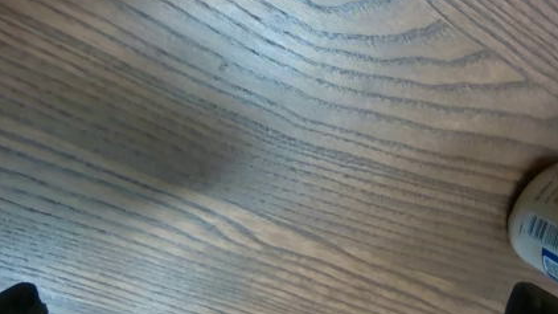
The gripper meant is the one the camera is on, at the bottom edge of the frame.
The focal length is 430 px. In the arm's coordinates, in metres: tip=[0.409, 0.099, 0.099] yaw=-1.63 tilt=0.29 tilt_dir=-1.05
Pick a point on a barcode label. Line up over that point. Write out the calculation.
Barcode label: at (545, 231)
Spot straight below the gripper: (195, 164)
Offset right in the image ≈ 0.180 m
Offset up in the image ≈ -0.041 m
Image right, in the arm's axes = (cos(yaw), sin(yaw)) = (cos(-1.63), sin(-1.63)) = (-0.059, -0.998)
Image up, in the arm's axes = (-sin(yaw), cos(yaw)) = (0.998, -0.059)
Move = offset right × image right + offset up × image up = 0.180 × (-0.059, -0.998) + (-0.041) × (0.998, -0.059) = (-0.052, -0.177) m
Target = tip + move = (0.409, 0.099) + (-0.052, -0.177) = (0.357, -0.078) m
Distance to move = √((-0.052)² + (-0.177)²) = 0.184 m
Lined up before moving (within 0.02 m)? 0.184 ≥ 0.02, so no
